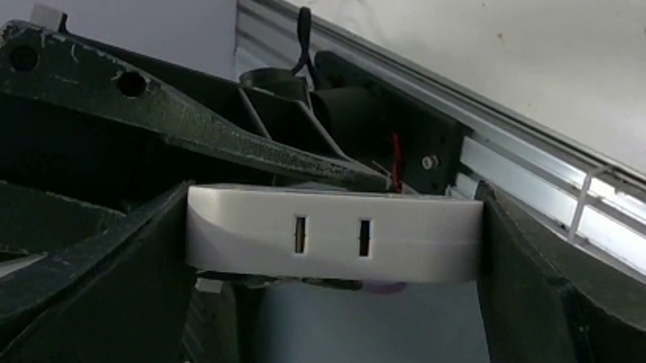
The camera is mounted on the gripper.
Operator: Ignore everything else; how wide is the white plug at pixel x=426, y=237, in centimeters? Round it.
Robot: 2 cm.
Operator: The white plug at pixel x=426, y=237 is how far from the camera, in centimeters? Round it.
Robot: 12 cm.
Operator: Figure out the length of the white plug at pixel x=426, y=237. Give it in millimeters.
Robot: 61 mm.
